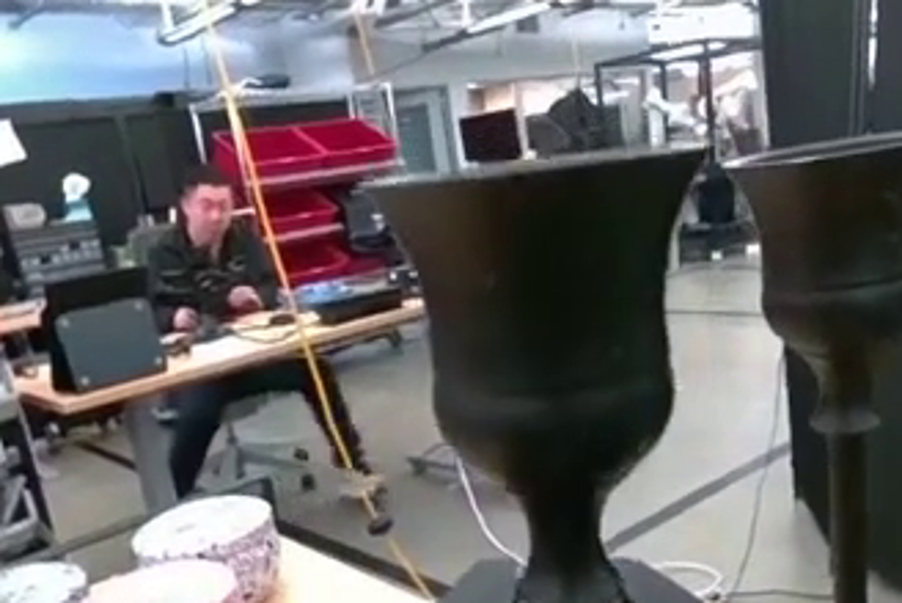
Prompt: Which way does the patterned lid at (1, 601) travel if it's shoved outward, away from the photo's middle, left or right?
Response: Left.

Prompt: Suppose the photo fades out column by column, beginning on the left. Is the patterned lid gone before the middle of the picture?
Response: Yes.

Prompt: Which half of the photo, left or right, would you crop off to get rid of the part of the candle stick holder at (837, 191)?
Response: Right.

